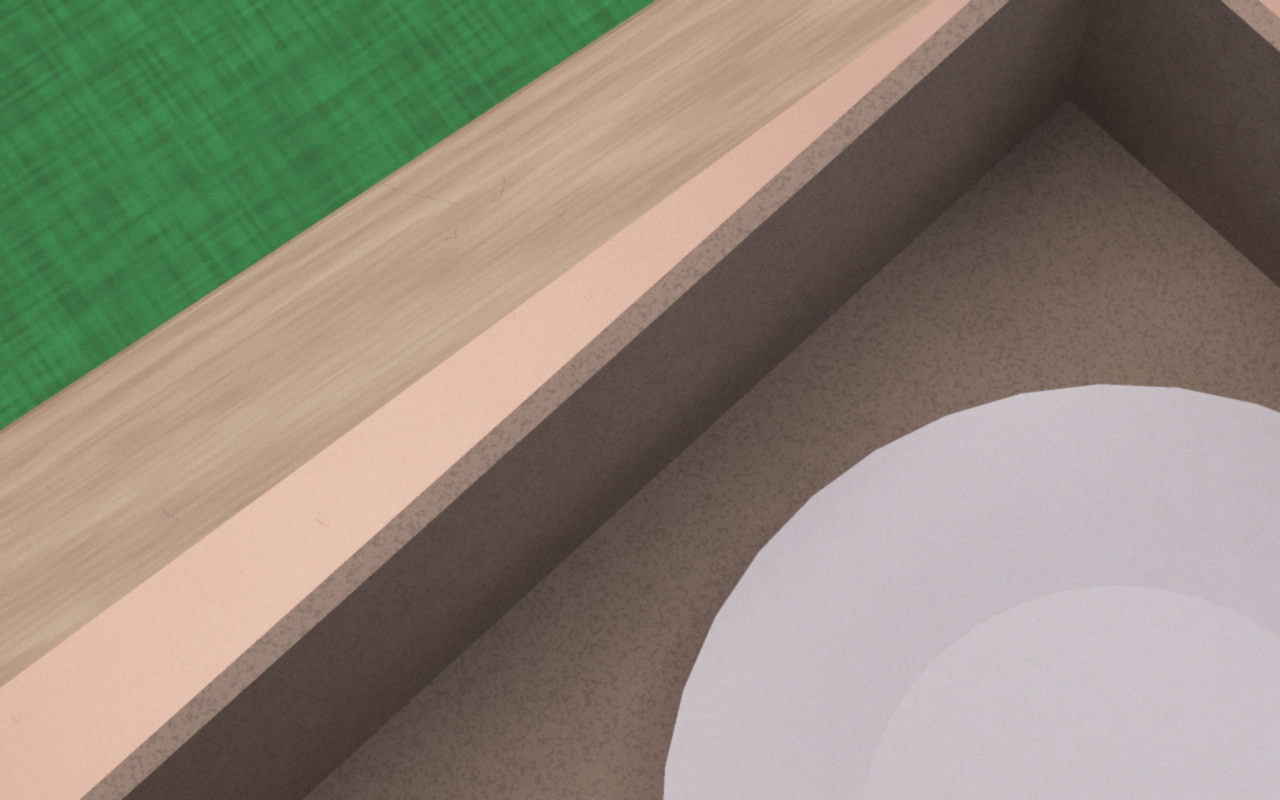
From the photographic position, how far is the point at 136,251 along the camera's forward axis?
5.419 feet

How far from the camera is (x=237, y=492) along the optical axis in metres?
0.920

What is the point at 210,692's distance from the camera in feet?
2.544

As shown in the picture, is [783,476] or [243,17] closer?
[783,476]

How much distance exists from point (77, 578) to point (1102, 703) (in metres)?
0.288

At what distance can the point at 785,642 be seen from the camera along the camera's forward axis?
88.2 centimetres

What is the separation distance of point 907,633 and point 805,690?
3.3 cm

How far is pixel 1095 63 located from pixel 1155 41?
0.137 feet

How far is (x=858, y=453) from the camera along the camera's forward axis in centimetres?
91.5

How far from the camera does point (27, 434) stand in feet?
3.044

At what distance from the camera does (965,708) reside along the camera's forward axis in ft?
2.905

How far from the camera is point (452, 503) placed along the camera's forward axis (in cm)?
79.1

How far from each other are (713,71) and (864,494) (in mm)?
147

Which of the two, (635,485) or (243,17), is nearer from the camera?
(635,485)

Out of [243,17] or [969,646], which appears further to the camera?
[243,17]

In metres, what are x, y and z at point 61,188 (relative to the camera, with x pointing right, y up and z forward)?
(-0.297, 0.109, 1.665)

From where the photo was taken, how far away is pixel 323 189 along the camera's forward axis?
5.449 ft

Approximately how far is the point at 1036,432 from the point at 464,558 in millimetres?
171

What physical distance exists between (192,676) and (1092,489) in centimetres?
25.5

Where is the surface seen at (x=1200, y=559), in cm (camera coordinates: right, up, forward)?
(15.5, -4.4, 89.5)

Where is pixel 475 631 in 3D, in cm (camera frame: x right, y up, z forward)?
(-4.5, -6.4, 89.2)
